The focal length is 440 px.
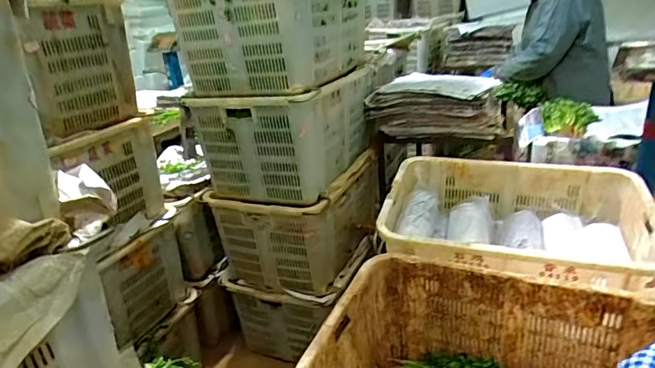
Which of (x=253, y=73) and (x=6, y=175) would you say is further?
(x=253, y=73)

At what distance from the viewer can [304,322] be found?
1541 mm

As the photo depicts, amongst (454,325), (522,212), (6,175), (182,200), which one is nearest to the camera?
(6,175)

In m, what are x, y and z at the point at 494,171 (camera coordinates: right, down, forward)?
(0.540, -0.042, 1.420)

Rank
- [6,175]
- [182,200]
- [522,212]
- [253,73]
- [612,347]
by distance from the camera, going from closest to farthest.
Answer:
[6,175], [612,347], [253,73], [522,212], [182,200]

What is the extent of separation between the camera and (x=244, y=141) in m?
1.341

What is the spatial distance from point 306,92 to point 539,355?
2.848 ft

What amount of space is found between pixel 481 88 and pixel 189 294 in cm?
131.2

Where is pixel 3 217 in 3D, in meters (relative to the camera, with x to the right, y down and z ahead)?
(-0.372, 0.039, 0.505)

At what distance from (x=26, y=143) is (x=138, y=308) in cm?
95.2

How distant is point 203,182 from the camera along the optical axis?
1580 mm

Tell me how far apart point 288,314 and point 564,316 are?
924 mm

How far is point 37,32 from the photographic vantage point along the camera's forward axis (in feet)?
3.424

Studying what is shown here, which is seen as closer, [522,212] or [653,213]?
[653,213]

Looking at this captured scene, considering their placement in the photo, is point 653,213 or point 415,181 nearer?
point 653,213

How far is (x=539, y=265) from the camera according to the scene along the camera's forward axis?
1017 millimetres

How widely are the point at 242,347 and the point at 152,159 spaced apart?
806 millimetres

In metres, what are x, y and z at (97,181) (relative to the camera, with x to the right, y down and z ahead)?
(-0.343, -0.004, 0.653)

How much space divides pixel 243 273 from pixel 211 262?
16.3cm

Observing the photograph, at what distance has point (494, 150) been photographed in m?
1.570

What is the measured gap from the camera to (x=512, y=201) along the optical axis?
1414 millimetres

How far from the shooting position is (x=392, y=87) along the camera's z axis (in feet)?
5.655

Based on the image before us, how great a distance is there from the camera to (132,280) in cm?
133.2
